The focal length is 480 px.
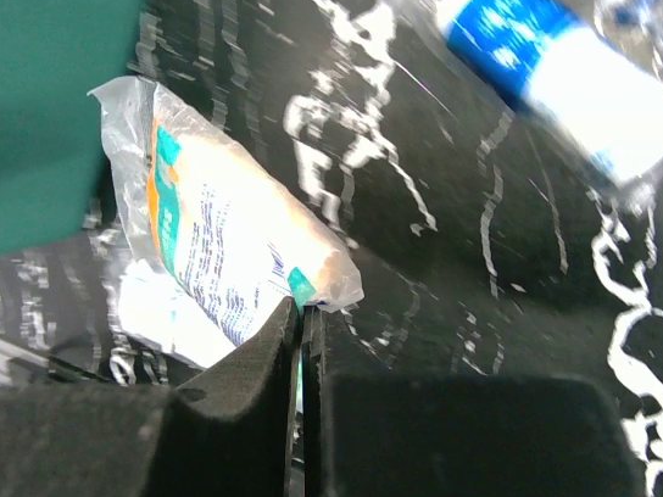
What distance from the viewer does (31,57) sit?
0.775 feet

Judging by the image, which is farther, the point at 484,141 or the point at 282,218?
the point at 484,141

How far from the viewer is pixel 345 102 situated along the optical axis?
0.219 metres

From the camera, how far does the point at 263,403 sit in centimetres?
7.0

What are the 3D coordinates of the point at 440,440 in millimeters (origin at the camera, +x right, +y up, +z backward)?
(7, -12, -31)

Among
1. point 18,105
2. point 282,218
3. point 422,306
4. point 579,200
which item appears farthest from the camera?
point 18,105

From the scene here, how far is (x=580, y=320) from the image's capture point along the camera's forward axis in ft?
0.612

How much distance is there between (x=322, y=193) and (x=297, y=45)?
0.070 meters

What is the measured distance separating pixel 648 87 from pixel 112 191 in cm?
31.2

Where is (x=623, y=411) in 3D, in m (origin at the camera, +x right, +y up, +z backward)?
(0.020, -0.011, -0.032)

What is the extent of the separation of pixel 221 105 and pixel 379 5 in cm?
10.3

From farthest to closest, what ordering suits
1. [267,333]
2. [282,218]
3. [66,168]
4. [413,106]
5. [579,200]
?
1. [66,168]
2. [413,106]
3. [579,200]
4. [282,218]
5. [267,333]

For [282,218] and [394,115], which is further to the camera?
[394,115]

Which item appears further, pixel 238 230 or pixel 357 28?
pixel 357 28

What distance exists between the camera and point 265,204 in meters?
0.146

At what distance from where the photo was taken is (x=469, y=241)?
0.203 meters

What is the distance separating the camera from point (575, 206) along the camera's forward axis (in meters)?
0.178

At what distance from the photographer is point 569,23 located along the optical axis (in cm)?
14.4

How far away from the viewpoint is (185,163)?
15.3 centimetres

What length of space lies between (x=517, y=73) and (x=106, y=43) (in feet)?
0.733

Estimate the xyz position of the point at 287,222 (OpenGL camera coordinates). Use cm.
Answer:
(-1.3, 0.8, -14.5)

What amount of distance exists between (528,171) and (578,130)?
0.120 feet

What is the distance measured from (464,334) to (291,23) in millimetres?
164
